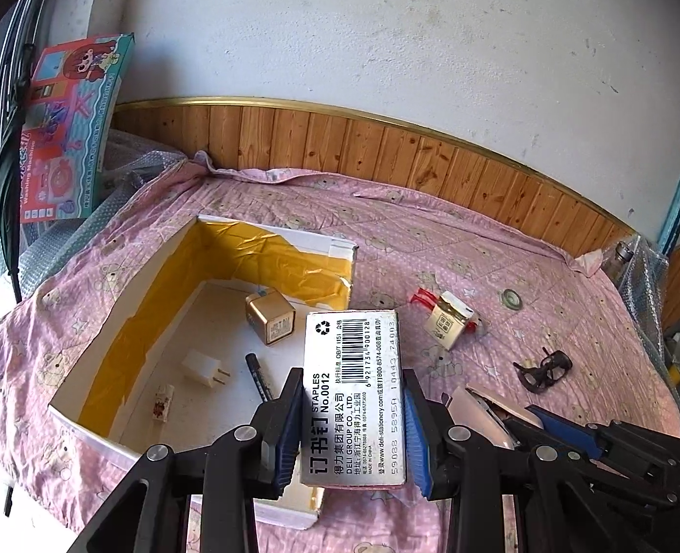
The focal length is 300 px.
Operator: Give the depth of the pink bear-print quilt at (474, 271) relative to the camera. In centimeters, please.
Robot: approximately 60.8 cm
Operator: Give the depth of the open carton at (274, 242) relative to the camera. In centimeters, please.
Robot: approximately 38.2 cm
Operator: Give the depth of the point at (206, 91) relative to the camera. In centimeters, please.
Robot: approximately 62.8 cm
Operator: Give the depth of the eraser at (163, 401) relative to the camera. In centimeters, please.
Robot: approximately 26.8 cm
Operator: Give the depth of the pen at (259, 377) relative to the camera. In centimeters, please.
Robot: approximately 32.2 cm
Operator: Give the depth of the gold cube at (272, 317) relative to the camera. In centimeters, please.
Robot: approximately 35.0 cm
